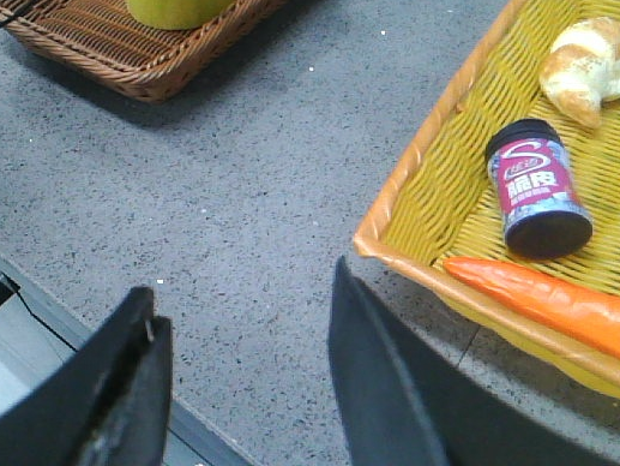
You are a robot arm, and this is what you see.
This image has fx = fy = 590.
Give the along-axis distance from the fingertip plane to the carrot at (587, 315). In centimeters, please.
The remaining forward travel before the fingers are even with the carrot at (587, 315) is 16.7cm.
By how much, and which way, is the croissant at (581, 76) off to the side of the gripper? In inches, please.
Laterally, the croissant at (581, 76) lies away from the gripper tips by 9.4in to the right.
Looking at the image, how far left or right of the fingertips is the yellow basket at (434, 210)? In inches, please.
The left/right gap between the gripper fingers and the yellow basket at (434, 210) measures 4.7in to the right.
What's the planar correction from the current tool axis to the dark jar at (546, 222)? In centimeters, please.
The alignment correction needed for the dark jar at (546, 222) in the end effector's frame is 17.3cm to the right and 8.0cm down.
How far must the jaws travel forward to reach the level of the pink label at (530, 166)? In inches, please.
Ignoring sideways offset, the pink label at (530, 166) is ahead of the fingertips along the tool axis by 9.5in.
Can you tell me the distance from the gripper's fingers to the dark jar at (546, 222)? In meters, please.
The gap from the gripper tips to the dark jar at (546, 222) is around 0.284m.
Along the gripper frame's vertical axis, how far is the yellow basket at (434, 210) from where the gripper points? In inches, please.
In the tool frame, the vertical correction needed to align with the yellow basket at (434, 210) is 3.4in down.
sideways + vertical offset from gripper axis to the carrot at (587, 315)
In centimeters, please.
Aligning the claw with the carrot at (587, 315) in gripper coordinates takes 17.9cm to the right and 11.2cm down.
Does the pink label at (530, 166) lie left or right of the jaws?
To bring the tool in line with the pink label at (530, 166), nudge it right.
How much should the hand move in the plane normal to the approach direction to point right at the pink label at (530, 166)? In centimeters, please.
The in-plane displacement from the gripper axis to the pink label at (530, 166) amounts to 17.5cm to the right and 5.7cm down.
